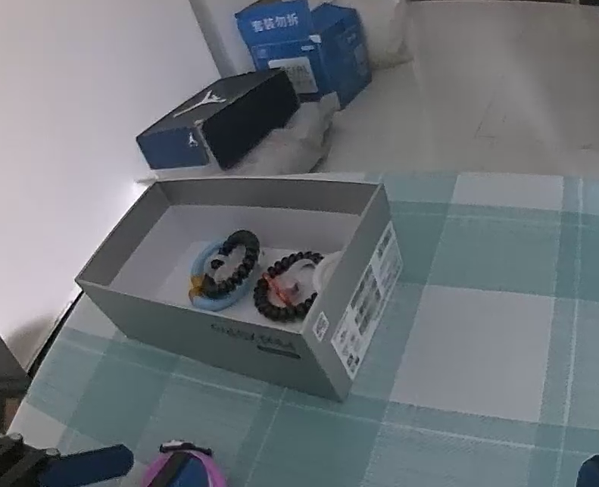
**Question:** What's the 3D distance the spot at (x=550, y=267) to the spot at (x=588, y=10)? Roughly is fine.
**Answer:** about 2152 mm

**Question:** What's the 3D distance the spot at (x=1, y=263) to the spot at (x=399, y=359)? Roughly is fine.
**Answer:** about 976 mm

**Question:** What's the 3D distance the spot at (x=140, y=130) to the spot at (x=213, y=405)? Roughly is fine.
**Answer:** about 1056 mm

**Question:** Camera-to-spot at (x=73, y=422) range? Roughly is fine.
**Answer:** about 281 mm

